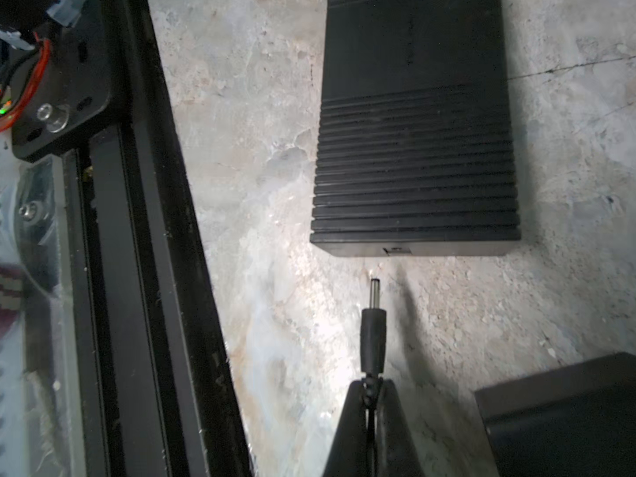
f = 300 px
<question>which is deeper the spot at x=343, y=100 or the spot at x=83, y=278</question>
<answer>the spot at x=83, y=278</answer>
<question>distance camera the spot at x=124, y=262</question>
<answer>roughly 16.8 centimeters</answer>
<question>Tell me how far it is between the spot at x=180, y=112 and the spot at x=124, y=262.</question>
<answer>roughly 7.8 centimeters</answer>
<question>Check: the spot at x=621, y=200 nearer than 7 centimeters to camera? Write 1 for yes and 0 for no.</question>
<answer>0</answer>
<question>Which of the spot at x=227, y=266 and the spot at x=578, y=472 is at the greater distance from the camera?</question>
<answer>the spot at x=227, y=266</answer>
